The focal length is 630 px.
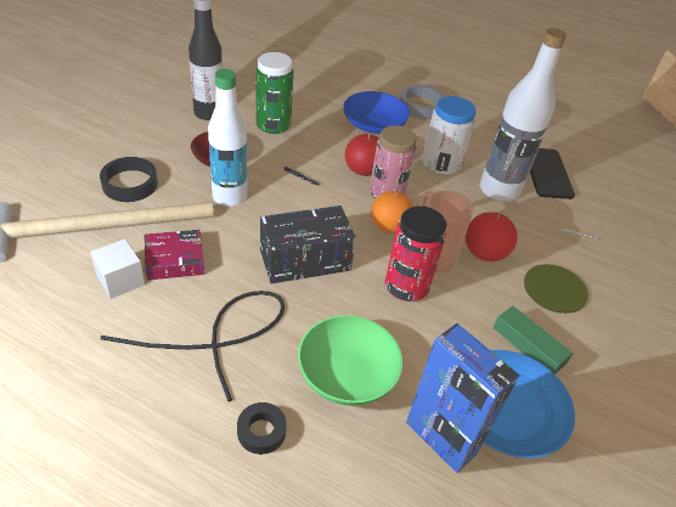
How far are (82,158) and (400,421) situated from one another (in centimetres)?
72.8

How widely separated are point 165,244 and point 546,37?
65.2 centimetres

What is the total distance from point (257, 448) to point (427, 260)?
34.2 centimetres

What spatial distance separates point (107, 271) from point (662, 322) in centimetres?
82.5

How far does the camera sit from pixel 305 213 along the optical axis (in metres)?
0.962

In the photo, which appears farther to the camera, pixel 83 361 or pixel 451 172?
pixel 451 172

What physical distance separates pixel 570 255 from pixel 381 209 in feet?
1.082

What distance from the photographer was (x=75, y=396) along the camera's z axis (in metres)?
0.789

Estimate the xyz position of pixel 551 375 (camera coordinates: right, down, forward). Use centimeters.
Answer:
(28.8, 16.4, 85.6)

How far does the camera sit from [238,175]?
1.026m

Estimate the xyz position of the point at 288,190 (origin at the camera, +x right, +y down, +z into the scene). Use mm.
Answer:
(-87, -111, 1108)

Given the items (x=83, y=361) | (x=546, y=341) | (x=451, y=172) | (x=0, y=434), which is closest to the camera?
(x=0, y=434)

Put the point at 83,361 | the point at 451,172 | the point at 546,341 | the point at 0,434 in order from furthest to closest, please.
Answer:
the point at 451,172
the point at 546,341
the point at 83,361
the point at 0,434

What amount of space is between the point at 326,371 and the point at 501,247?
0.344 m

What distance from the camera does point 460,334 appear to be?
2.257 ft

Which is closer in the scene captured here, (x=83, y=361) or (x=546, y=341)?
(x=83, y=361)

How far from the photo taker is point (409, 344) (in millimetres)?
897

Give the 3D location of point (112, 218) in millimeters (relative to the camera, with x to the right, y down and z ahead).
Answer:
(-355, -56, 985)

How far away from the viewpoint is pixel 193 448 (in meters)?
0.757

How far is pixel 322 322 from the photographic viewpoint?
864 mm

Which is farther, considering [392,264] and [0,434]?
[392,264]

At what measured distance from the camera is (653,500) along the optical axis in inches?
30.29

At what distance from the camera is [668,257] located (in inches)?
42.48
